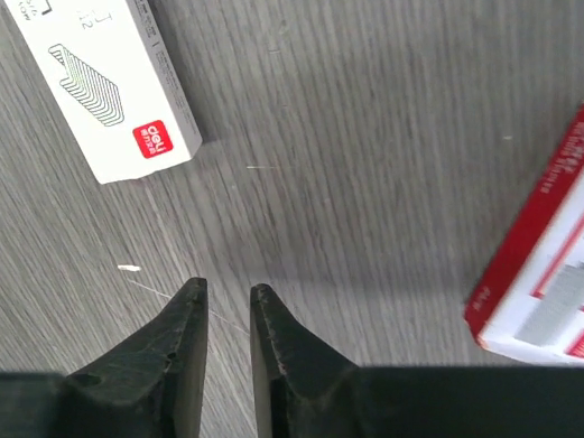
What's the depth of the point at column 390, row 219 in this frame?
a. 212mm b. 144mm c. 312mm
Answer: b
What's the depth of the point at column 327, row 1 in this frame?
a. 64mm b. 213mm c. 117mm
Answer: c
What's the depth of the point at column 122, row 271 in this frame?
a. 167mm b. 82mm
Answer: a
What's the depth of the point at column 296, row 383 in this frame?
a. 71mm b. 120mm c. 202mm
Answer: a
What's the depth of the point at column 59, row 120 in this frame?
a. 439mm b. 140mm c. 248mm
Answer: b
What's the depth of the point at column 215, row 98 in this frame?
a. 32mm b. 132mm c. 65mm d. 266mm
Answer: b
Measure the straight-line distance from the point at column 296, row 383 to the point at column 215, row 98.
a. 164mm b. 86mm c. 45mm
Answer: b
